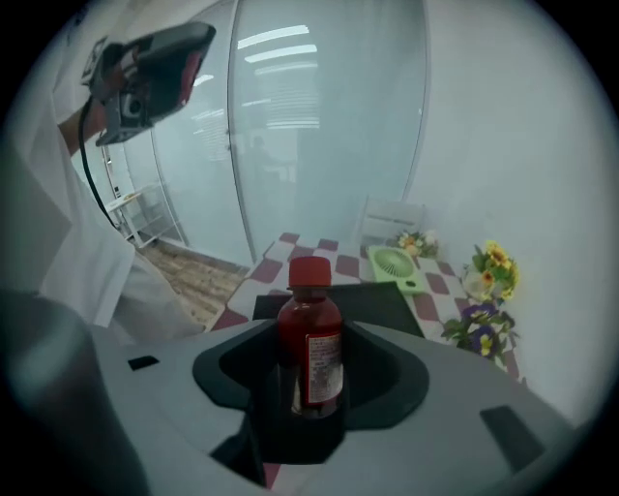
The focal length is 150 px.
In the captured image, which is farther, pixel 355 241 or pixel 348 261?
pixel 355 241

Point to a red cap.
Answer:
[310,270]

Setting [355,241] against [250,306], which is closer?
[250,306]

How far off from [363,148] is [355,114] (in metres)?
0.172

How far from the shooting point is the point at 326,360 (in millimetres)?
76

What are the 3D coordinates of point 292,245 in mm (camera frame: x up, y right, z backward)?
(5, -58, -450)

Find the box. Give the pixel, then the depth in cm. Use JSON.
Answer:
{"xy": [392, 304], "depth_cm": 22.4}

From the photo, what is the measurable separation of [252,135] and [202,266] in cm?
113.9

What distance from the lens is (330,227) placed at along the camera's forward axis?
0.907 m

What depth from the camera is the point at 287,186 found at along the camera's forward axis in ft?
2.657

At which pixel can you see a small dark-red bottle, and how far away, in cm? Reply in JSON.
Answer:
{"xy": [310, 351], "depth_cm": 7.6}

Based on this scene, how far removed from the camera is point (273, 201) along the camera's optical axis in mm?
879

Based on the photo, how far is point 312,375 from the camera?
72 millimetres

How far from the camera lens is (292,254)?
41.8cm

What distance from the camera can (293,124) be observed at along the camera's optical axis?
62.3 cm

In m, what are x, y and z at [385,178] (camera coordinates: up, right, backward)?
(0.363, 0.393, -0.685)

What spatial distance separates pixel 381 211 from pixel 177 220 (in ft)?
5.613

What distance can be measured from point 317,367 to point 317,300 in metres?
0.042

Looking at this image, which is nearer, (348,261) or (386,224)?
(348,261)

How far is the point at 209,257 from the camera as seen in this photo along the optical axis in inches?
48.76
